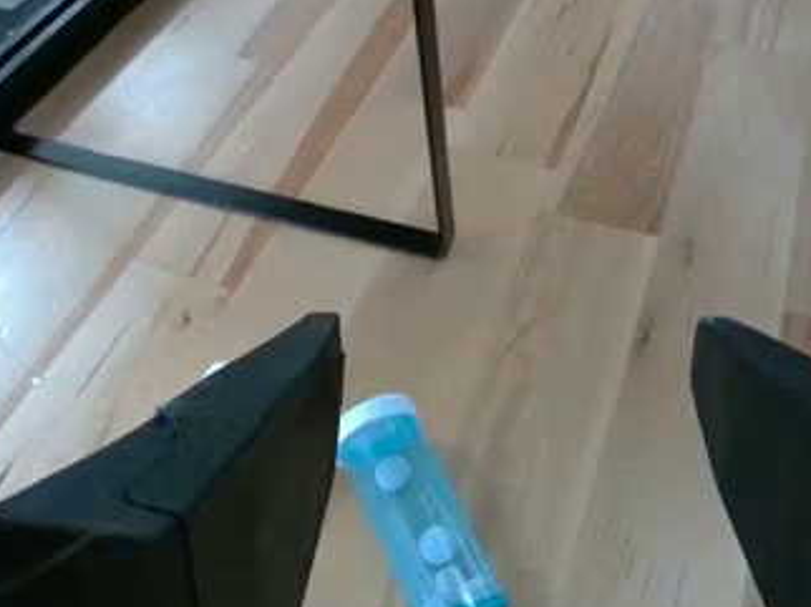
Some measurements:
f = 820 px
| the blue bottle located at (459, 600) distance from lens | 197 mm. |
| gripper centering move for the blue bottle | 11 mm to the left, then 101 mm down. |
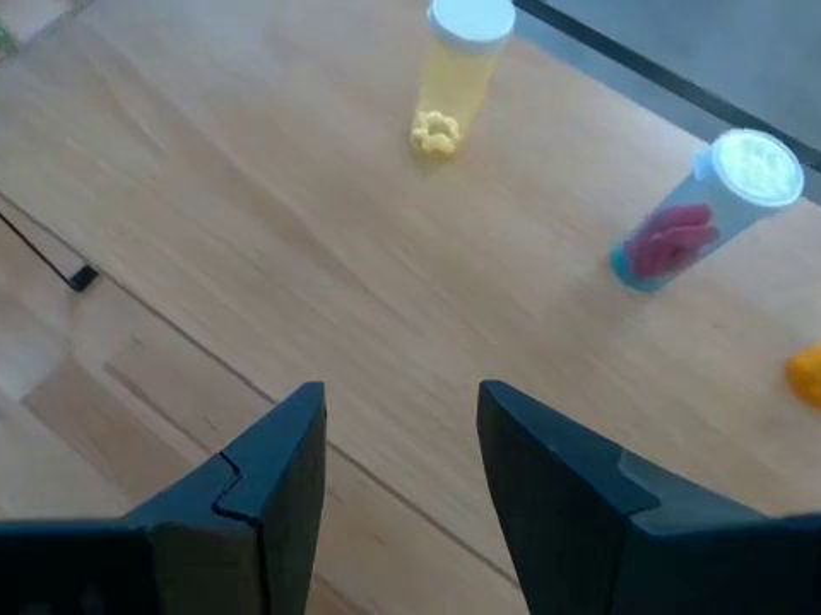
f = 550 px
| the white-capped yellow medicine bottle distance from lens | 166 mm. |
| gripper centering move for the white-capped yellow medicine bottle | 20 mm to the right, then 75 mm up. |
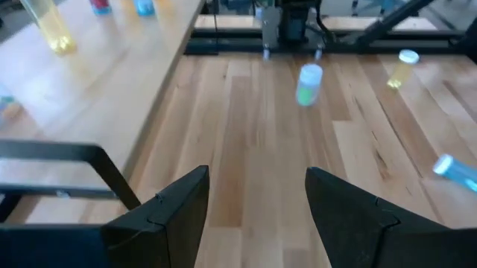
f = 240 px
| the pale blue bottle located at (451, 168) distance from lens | 288 mm. |
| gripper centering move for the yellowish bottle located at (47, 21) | 193 mm to the left, then 80 mm up. |
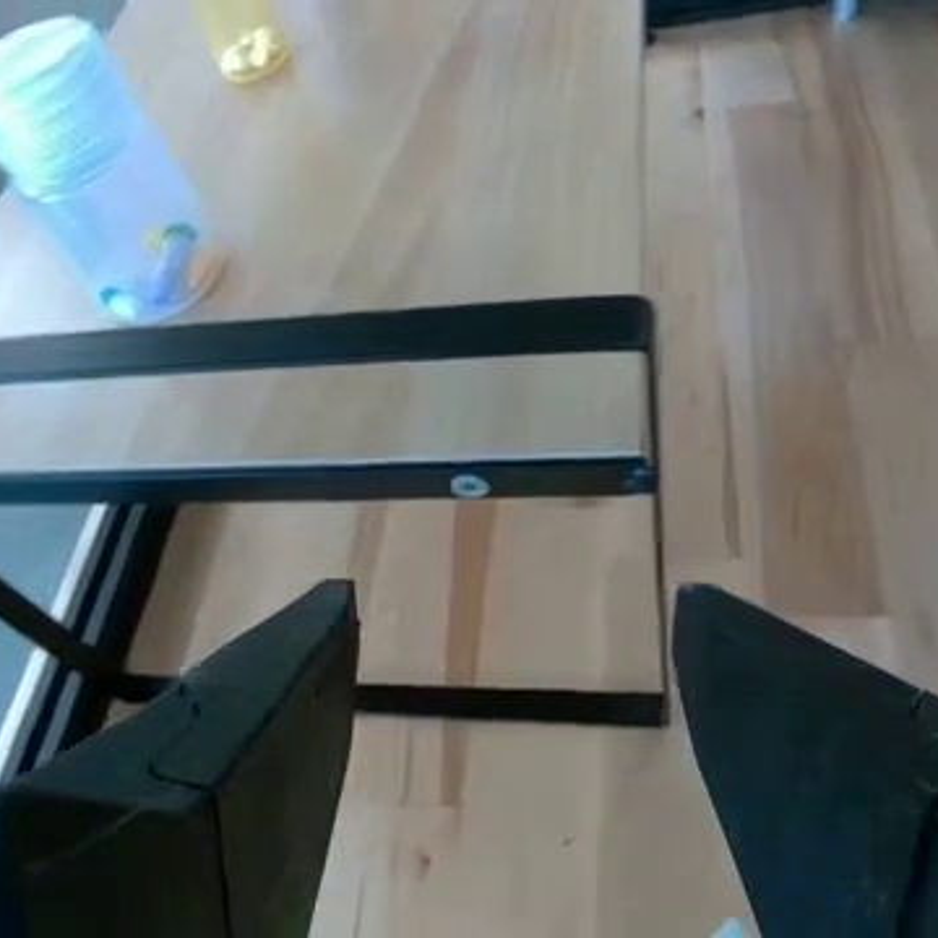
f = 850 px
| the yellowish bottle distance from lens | 261 mm. |
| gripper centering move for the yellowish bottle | 74 mm to the left, then 87 mm up. |
